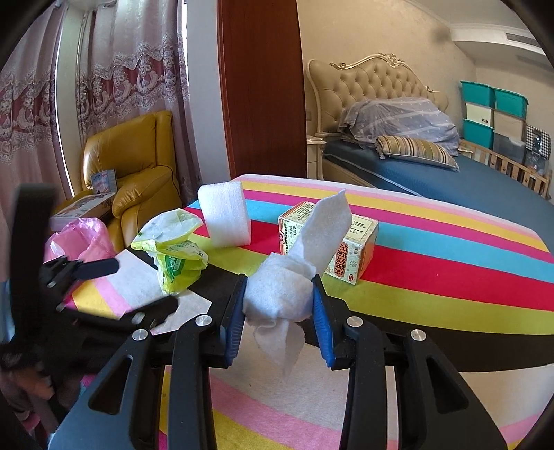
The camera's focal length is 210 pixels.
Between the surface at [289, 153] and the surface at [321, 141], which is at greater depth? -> the surface at [321, 141]
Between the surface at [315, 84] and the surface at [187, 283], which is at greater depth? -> the surface at [315, 84]
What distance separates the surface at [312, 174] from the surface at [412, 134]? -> roughly 0.94 m
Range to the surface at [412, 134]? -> roughly 1.36 m
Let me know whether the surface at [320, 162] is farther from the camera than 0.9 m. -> yes
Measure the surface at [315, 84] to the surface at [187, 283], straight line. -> roughly 1.91 m
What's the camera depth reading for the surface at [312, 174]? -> roughly 1.72 m
